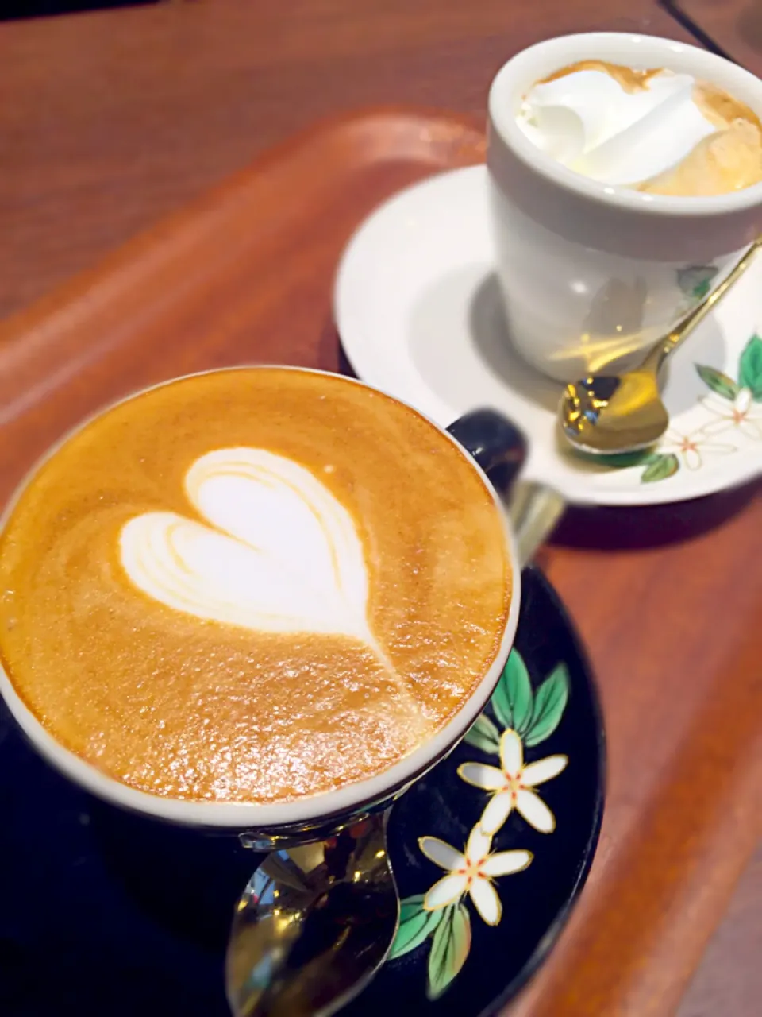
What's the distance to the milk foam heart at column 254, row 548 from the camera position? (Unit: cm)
21.2

